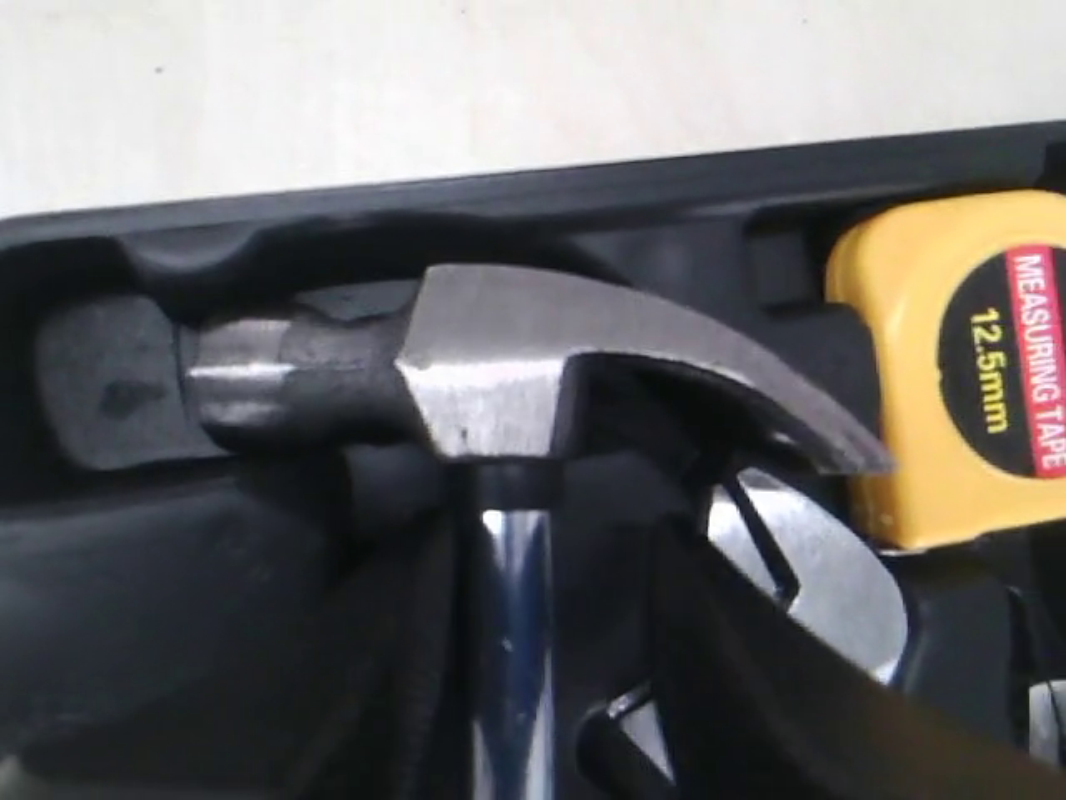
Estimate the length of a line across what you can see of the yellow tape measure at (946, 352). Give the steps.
True span ≈ 6.0 cm
Endpoints: (946, 200), (946, 542)
Span in pixels = 542 - 200 = 342 px
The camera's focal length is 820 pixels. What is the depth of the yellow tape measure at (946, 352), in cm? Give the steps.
Distance from the camera = focal length · true span / span in pixels = 820 · 6.0 / 342 = 14.4 cm
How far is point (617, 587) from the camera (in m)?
0.136
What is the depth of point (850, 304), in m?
0.148
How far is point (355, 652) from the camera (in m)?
0.076
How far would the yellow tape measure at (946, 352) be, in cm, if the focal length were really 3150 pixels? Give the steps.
Distance from the camera = focal length · true span / span in pixels = 3150 · 6.0 / 342 = 55.3 cm
